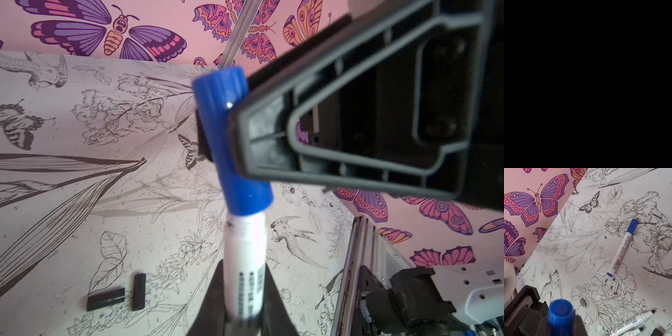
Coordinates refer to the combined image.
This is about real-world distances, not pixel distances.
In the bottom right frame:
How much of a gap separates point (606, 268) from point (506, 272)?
0.336 metres

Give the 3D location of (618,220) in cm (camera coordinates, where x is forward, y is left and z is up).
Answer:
(45.5, -7.5, 8.0)

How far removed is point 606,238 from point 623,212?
0.077 metres

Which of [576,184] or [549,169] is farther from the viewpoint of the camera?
[576,184]

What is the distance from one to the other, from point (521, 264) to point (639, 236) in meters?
0.546

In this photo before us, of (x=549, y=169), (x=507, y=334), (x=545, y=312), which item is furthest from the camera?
(x=549, y=169)

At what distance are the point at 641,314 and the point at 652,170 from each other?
32.4cm

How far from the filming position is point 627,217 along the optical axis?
1.447 feet

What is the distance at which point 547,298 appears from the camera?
0.507 m

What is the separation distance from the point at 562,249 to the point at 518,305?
1.264 feet

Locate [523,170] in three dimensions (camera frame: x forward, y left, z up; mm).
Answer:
(570, 238, 281)

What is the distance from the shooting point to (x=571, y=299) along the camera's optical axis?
1.487 ft

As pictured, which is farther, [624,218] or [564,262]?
[564,262]

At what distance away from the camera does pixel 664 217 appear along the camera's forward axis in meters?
0.383

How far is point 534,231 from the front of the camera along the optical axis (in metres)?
0.703

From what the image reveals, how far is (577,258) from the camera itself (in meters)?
0.493

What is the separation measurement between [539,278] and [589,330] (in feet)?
0.823

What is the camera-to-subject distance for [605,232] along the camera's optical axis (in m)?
0.467

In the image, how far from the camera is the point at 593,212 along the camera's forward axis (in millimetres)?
524

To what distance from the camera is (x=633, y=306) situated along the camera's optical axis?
14.10 inches

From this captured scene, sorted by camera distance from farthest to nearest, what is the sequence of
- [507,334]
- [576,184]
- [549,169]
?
[576,184] → [549,169] → [507,334]

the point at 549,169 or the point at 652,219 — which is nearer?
the point at 652,219

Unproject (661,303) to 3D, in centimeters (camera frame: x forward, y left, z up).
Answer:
(33.1, -12.3, -8.1)
